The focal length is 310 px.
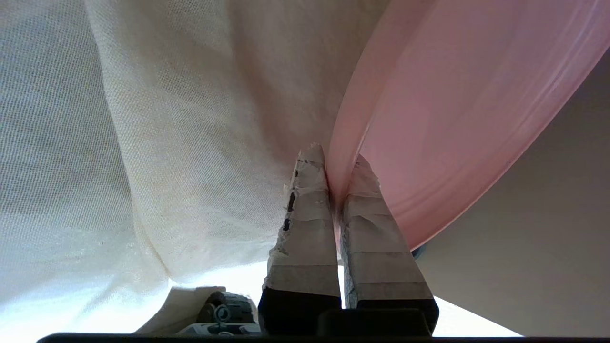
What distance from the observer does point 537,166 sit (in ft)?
0.835

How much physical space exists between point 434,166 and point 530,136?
0.073 meters

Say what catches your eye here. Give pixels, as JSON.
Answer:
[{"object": "white cloth", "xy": [143, 143]}]

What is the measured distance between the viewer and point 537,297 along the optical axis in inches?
9.08

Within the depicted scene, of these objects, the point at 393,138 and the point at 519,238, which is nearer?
the point at 393,138

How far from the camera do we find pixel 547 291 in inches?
8.94

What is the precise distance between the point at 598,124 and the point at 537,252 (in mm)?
107

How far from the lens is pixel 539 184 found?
250mm

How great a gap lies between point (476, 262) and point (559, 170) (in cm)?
10.0

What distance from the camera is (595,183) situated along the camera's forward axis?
0.222m

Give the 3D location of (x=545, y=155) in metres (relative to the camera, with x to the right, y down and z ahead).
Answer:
(0.197, -0.017, 0.251)

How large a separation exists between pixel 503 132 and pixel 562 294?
0.411 feet

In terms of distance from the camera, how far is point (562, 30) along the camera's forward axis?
17.6 centimetres

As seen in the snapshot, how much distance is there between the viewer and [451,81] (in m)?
0.174

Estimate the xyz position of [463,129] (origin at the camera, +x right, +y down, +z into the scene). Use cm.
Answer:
(10.4, -3.1, 20.4)

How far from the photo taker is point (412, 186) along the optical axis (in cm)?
20.4

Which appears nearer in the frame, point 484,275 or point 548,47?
point 548,47

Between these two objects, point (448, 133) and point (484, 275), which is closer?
point (448, 133)
